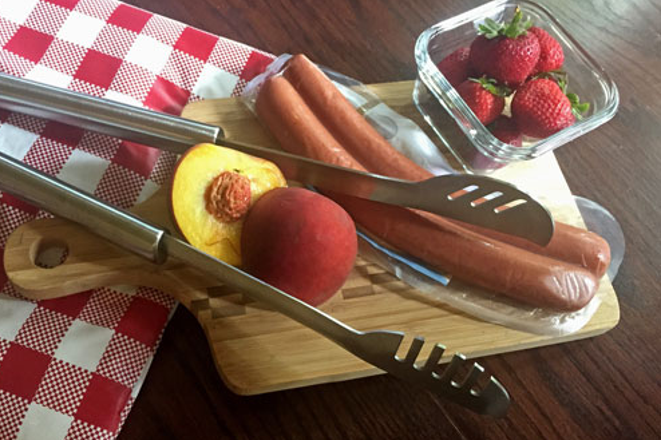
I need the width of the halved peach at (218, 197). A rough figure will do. approx. 6 centimeters
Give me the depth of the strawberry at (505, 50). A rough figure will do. approx. 57 centimeters
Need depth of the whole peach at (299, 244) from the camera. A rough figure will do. approx. 51 centimeters
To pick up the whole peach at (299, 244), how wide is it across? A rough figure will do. approx. 6 centimeters
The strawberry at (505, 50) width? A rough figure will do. approx. 4 centimeters
